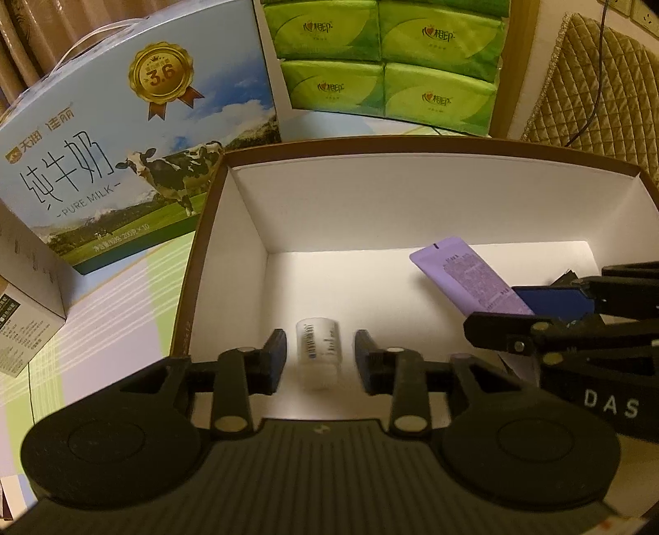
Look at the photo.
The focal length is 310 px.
The breadth of the white bottle is about 29 mm.
